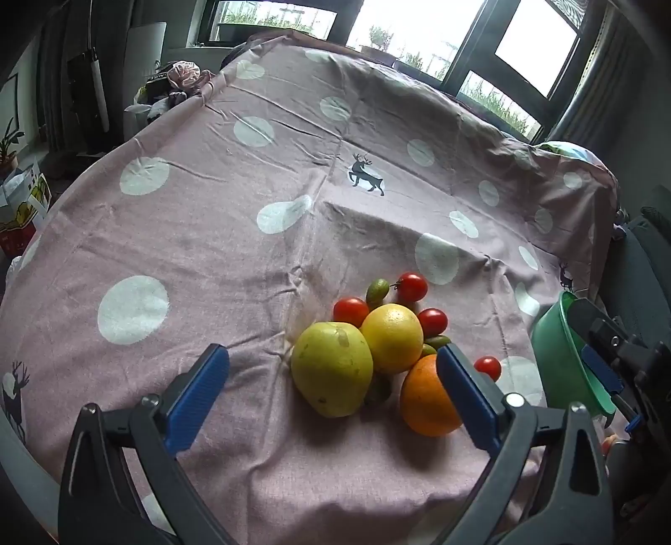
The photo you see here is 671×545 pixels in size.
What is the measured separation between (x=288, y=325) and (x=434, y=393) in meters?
0.110

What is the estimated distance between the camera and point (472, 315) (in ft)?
0.896

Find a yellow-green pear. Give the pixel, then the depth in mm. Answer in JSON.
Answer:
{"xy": [331, 368], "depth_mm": 140}

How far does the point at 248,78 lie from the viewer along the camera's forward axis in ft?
1.183

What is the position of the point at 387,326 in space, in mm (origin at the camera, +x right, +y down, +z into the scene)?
(36, 37, 178)

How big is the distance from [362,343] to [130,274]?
0.674 feet

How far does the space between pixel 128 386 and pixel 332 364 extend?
0.141 metres

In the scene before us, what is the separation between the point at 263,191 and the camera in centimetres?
30.3

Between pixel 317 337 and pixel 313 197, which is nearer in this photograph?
pixel 317 337

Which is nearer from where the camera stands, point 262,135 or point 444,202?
point 262,135

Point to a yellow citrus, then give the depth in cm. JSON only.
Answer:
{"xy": [392, 337], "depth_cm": 17.3}

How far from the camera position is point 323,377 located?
0.140 meters

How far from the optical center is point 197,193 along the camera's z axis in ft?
0.848

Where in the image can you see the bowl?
(561, 356)

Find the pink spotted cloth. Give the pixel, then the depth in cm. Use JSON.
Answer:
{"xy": [209, 235], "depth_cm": 23.4}

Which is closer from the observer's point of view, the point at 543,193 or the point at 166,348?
the point at 166,348

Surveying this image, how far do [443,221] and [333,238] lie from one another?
23.6cm

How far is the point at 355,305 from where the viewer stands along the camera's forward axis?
0.211 metres

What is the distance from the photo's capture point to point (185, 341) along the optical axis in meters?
0.158

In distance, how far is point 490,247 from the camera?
39.9cm

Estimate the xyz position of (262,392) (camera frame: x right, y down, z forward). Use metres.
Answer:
(-0.044, 0.069, 0.136)
